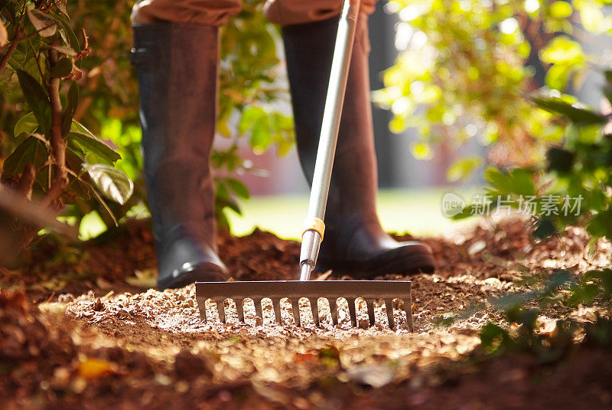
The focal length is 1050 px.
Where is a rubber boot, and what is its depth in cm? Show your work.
Position in the image: (180, 147)
Endpoints: (169, 23), (187, 283)
Span in the image = √((187 - 169)² + (283 - 23)²) = 261 px
Actual span ≈ 43.1 cm
Distance from the camera = focal length · actual span / span in the image = 1050 · 43.1 / 261 = 173.4 cm
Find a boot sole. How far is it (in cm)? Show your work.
Position in the image: (381, 265)
Endpoints: (317, 267), (434, 264)
Span in the image = √((434 - 317)² + (267 - 264)²) = 117 px
Actual span ≈ 19.0 cm
Distance from the camera = focal length · actual span / span in the image = 1050 · 19.0 / 117 = 170.5 cm
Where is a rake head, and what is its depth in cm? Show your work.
Position in the image: (309, 294)
Endpoints: (196, 296), (410, 299)
Span in the image = √((410 - 196)² + (299 - 296)²) = 214 px
Actual span ≈ 28.3 cm
Distance from the camera = focal length · actual span / span in the image = 1050 · 28.3 / 214 = 138.9 cm
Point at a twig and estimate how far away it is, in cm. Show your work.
Position in the image: (56, 137)
Endpoints: (54, 50), (56, 200)
Span in the image = √((56 - 54)² + (200 - 50)²) = 150 px
Actual span ≈ 19.0 cm
Distance from the camera = focal length · actual span / span in the image = 1050 · 19.0 / 150 = 133.0 cm
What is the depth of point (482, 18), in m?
2.608
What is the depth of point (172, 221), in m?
1.733
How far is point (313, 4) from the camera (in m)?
1.783
